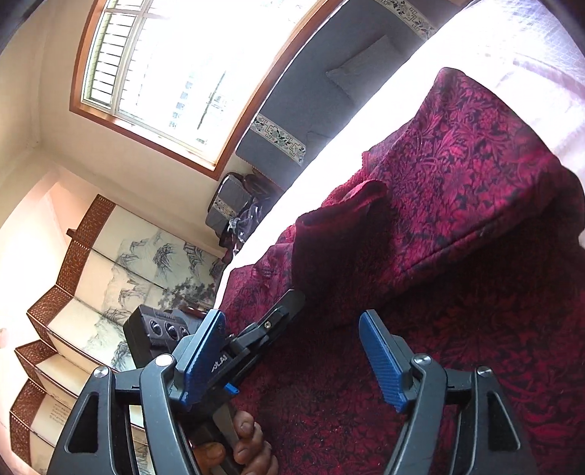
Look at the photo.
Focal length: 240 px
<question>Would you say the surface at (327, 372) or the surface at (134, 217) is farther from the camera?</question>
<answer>surface at (134, 217)</answer>
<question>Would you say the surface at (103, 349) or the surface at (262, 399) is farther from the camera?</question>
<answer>surface at (103, 349)</answer>
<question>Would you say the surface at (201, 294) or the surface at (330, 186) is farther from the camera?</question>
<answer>surface at (201, 294)</answer>
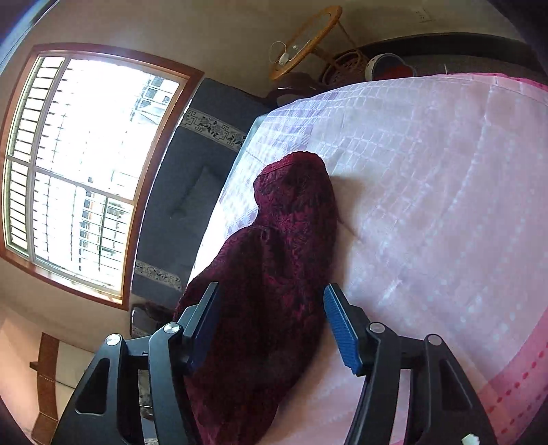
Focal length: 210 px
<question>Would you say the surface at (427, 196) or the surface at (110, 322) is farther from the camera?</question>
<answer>surface at (110, 322)</answer>
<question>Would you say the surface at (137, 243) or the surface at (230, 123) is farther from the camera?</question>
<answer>surface at (137, 243)</answer>
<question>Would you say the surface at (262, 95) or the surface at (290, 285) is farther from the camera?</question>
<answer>surface at (262, 95)</answer>
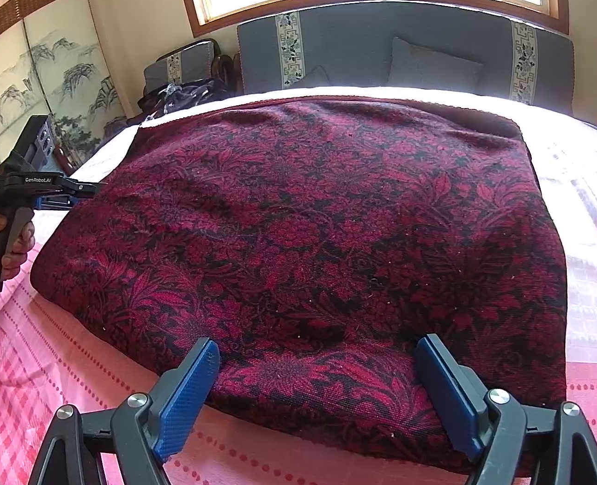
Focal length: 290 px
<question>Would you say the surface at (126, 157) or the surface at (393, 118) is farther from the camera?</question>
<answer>surface at (126, 157)</answer>
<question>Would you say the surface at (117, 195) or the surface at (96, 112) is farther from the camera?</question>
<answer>surface at (96, 112)</answer>
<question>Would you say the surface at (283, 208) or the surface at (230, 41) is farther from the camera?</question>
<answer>surface at (230, 41)</answer>
